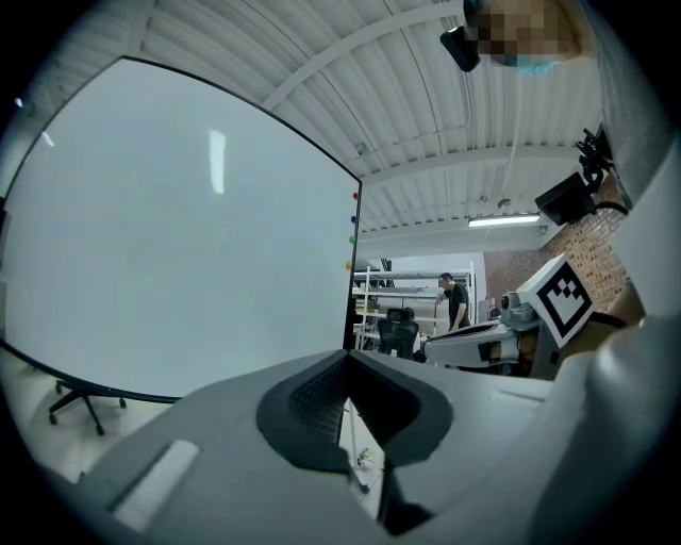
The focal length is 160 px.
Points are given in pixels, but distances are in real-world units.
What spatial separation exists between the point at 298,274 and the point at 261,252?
12.7 cm

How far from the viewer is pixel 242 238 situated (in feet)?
1.189

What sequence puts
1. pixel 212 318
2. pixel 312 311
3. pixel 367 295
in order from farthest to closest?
pixel 367 295
pixel 312 311
pixel 212 318

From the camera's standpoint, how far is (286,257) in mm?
452

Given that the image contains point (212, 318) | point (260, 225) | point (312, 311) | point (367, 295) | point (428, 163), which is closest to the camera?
point (212, 318)

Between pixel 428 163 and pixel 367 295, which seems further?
pixel 367 295

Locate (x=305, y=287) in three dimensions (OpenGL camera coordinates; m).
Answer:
(-0.117, -0.055, -0.489)

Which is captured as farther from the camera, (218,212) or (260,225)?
(260,225)

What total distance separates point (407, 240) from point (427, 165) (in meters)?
2.014

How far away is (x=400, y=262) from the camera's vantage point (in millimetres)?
5675

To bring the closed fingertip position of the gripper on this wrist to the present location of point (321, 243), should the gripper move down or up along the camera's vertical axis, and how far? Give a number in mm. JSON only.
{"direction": "up", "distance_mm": 148}

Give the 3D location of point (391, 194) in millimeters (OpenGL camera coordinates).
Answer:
(760, 1229, -2396)

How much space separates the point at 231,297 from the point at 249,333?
100mm

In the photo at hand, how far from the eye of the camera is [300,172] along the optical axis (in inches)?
19.94

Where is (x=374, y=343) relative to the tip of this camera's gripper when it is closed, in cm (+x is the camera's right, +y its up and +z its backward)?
(62.6, -148.0, -306.7)

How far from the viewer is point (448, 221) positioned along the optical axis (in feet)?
9.106

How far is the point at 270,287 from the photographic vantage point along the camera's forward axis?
40.8 centimetres

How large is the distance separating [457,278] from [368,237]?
211.5 cm

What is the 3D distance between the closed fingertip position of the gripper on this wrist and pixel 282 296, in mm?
367

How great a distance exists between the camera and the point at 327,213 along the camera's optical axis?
1.911 ft

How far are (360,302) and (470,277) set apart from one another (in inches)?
85.37

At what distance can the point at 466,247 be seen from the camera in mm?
2858

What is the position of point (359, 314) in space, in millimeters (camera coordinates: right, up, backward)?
(312, -901, -3200)

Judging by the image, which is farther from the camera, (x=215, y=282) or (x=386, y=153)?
(x=386, y=153)

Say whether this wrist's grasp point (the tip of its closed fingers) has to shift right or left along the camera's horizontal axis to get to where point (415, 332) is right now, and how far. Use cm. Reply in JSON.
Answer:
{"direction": "right", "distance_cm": 90.4}

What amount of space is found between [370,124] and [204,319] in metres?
2.033

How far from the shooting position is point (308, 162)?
532 millimetres
